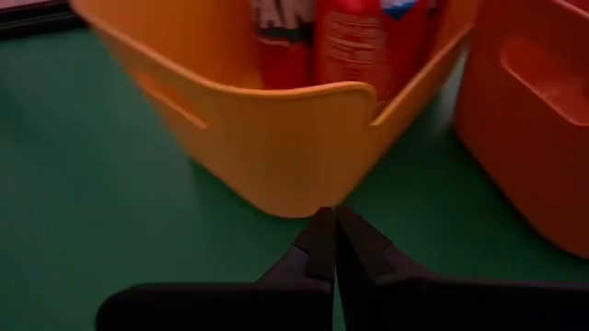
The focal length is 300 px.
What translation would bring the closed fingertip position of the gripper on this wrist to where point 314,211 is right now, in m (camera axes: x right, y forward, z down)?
(0.000, 0.083, 0.009)

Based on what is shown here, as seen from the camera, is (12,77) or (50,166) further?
(12,77)

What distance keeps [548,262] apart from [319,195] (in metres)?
0.14

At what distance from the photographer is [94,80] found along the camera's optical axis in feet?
1.05

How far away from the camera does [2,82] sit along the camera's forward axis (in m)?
0.32

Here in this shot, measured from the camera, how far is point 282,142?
0.13m

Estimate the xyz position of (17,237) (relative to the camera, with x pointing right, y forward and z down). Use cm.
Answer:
(-19.1, 20.2, 4.8)

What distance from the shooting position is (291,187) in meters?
0.17

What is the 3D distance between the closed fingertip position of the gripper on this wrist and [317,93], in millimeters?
46

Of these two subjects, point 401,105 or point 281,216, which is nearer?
point 401,105

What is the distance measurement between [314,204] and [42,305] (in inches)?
6.70

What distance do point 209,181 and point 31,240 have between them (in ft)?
0.40

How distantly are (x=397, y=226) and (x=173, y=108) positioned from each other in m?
0.15

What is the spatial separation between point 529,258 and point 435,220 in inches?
2.20

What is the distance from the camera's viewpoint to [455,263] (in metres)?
0.18

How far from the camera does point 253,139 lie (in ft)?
0.44

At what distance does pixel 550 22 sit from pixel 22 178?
0.36 meters

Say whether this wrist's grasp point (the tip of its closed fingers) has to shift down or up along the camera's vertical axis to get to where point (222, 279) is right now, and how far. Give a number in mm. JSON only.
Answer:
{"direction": "down", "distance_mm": 49}

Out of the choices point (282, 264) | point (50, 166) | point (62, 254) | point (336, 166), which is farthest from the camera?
point (50, 166)

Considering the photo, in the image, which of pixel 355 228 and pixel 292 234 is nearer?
pixel 355 228

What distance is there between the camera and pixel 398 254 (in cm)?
6.9

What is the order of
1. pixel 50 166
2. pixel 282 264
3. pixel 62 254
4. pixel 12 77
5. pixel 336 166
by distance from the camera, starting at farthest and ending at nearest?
pixel 12 77, pixel 50 166, pixel 62 254, pixel 336 166, pixel 282 264

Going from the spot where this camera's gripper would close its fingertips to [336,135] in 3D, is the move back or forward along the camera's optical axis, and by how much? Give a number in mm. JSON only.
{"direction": "forward", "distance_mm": 26}

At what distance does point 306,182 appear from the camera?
0.532 ft

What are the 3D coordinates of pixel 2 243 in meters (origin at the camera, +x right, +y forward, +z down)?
(-0.199, 0.200, 0.051)

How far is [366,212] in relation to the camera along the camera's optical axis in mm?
204

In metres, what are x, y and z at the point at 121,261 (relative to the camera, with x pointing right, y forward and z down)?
(-0.112, 0.188, 0.060)
